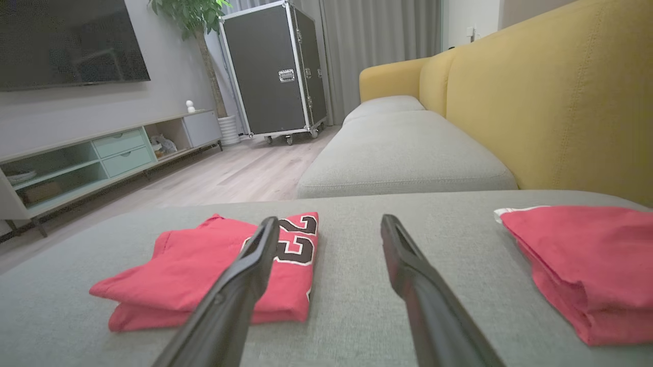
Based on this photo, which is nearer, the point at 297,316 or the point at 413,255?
the point at 413,255

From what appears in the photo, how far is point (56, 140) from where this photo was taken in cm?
174.9

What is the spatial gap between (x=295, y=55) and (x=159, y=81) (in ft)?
4.878

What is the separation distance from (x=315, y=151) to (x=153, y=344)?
2.258m

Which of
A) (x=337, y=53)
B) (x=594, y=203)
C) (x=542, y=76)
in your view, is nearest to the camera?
(x=594, y=203)

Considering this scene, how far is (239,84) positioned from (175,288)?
2780 mm

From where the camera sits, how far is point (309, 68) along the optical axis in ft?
8.814

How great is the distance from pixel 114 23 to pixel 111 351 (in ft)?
9.761

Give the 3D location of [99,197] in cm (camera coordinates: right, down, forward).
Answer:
(-190.5, -5.7, 205.0)

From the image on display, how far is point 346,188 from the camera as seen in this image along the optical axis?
63.5 cm

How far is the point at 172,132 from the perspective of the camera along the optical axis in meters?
2.564

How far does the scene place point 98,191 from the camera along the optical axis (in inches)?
81.63

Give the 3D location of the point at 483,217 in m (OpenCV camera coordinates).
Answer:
(0.210, 0.018, 0.336)

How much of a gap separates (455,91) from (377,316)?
131.5 cm

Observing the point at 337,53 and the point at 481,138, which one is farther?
the point at 337,53

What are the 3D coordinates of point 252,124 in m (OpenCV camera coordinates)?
(-0.816, -0.866, 2.746)

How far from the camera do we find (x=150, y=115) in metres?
2.496

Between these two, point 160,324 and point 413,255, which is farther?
point 160,324

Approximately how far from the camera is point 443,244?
0.290m

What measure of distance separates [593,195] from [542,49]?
33.8 centimetres

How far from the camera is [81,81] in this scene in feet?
5.989

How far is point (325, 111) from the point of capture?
333.6 centimetres

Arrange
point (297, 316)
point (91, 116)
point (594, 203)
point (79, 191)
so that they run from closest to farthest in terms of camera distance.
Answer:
point (297, 316) < point (594, 203) < point (79, 191) < point (91, 116)
